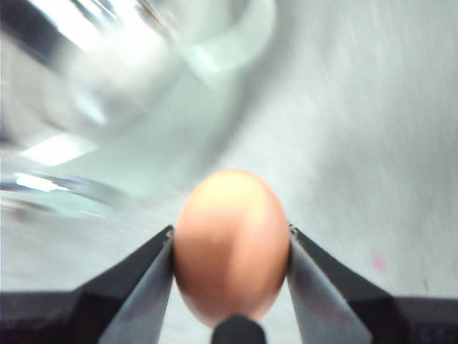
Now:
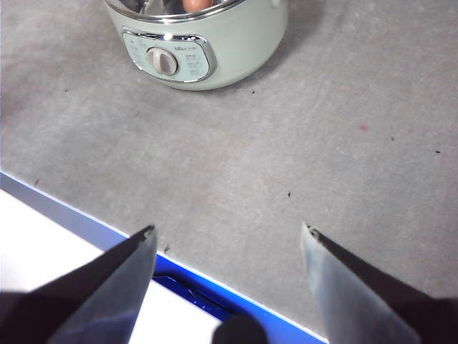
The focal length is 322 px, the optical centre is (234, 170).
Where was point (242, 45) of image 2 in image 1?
[165, 160]
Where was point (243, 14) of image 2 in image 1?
[150, 130]
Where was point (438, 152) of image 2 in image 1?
out of view
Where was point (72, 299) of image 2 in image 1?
on the gripper
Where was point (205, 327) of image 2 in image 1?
out of view
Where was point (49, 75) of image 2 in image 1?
out of view
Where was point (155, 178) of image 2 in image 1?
out of view
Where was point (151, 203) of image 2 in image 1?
out of view
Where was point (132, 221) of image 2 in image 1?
out of view
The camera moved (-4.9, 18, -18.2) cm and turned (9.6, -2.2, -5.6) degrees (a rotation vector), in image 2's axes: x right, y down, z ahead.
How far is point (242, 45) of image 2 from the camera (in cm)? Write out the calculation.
In image 1: (165, 160)
Lens distortion: small
With the camera's turn undone = (165, 160) rotated by (-9.6, 2.2, 5.6) degrees = (176, 208)
Disparity in y = 208 - 45 = 163 px
Pixels from centre = 208 - 170 = 38 px
Depth = (focal length * move down - pixels from centre * move ahead) / disparity = (322 * 18 - 38 * (-18.2)) / 163 = (5796 - (-691.6)) / 163 = 6487.6 / 163 = 39.8 cm
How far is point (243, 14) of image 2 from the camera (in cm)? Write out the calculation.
In image 1: (150, 130)
Lens distortion: small
With the camera's turn undone = (150, 130) rotated by (-9.6, 2.2, 5.6) degrees = (165, 177)
Disparity in y = 177 - 14 = 163 px
Pixels from centre = 177 - 170 = 7 px
Depth = (focal length * move down - pixels from centre * move ahead) / disparity = (322 * 18 - 7 * (-18.2)) / 163 = (5796 - (-127.4)) / 163 = 5923.4 / 163 = 36.3 cm
